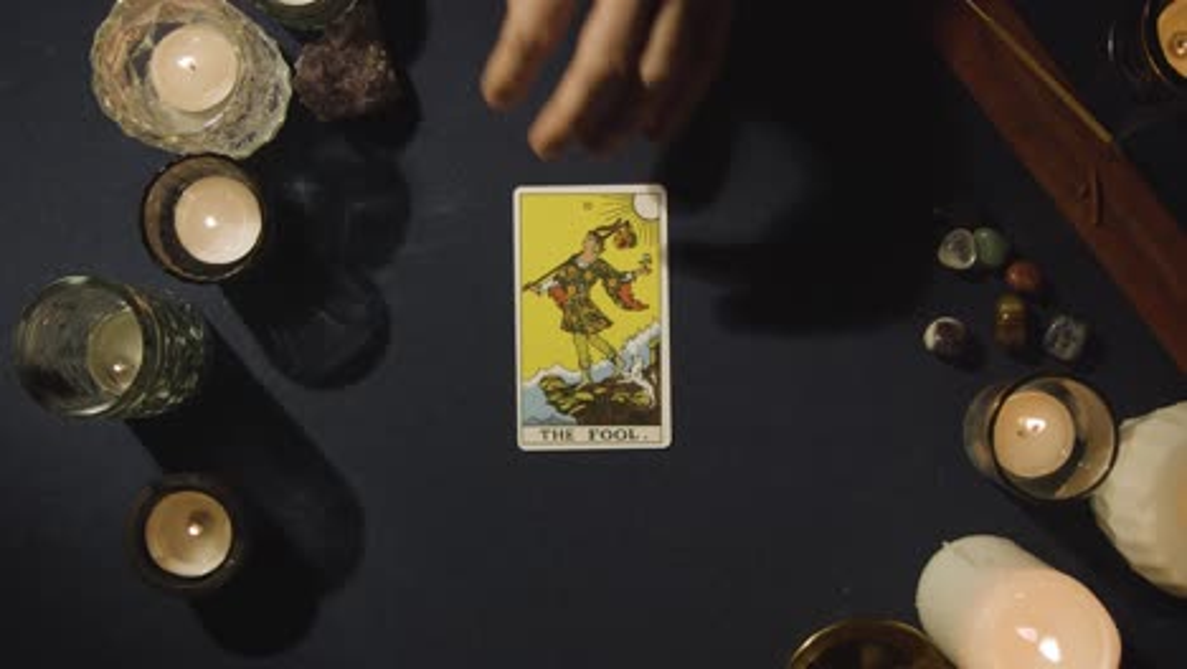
How wide is the glass candle holder at column 110, row 350 from the gripper's point of view in cm?
Answer: about 5.7 cm
gripper aperture needed for the tarot card at column 592, row 318 in cm?
Answer: about 6.8 cm
What is the distance between the camera and the tarot card at column 592, row 318 in cm?
Answer: about 70.9 cm
the depth at the glass candle holder at column 110, row 350 in cm?
Answer: about 68.3 cm
Give the true size of the tarot card at column 592, row 318 along its longest axis. Answer in cm.
Answer: about 11.9 cm
What is the length of the glass candle holder at column 110, row 350 at its widest or tallest, whichever is longer in cm?
Answer: about 8.3 cm
Report the point-to-point distance between the glass candle holder at column 110, row 350 and the tarot card at column 592, row 318. Answer in cm.
Answer: about 21.3 cm
